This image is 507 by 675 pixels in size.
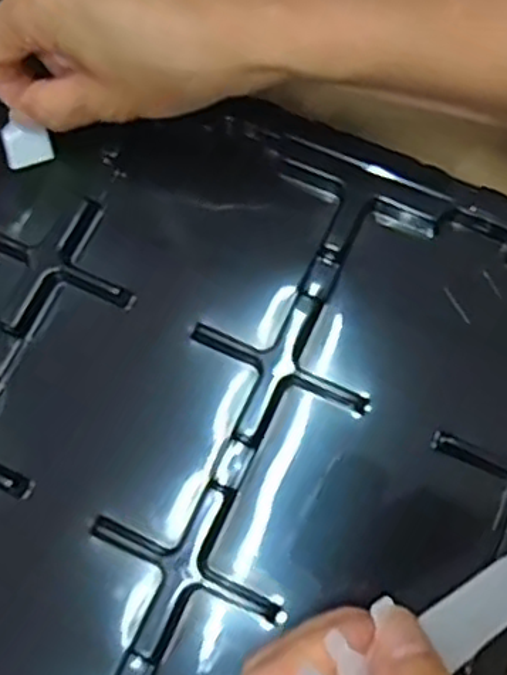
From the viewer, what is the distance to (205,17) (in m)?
0.291

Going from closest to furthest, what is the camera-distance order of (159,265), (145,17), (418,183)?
(145,17)
(418,183)
(159,265)

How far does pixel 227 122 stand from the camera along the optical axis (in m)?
0.351

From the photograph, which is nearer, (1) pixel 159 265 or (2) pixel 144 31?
(2) pixel 144 31

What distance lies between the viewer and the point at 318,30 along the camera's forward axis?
286 mm

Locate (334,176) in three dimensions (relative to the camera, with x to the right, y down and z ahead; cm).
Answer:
(3.5, -6.9, 34.3)

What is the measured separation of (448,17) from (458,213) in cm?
8.4

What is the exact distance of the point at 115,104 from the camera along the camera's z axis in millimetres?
320

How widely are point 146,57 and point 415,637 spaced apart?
8.44 inches

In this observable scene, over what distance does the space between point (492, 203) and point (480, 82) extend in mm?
60

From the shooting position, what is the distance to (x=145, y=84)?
304 mm

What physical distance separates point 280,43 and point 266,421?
0.143 metres

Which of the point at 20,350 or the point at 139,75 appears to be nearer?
the point at 139,75

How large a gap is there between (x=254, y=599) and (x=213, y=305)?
173 mm

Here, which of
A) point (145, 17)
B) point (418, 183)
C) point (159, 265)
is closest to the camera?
point (145, 17)

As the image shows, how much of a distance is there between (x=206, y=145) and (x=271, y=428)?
0.134 meters

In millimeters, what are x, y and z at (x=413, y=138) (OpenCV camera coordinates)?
(74, -92, 368)

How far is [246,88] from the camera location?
0.304 meters

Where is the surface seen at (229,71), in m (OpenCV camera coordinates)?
(-0.009, -0.099, 0.296)

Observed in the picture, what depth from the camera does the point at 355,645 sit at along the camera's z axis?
236 mm

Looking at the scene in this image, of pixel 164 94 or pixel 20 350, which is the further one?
pixel 20 350

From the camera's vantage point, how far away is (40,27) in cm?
30.0

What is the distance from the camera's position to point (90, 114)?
32.8 cm
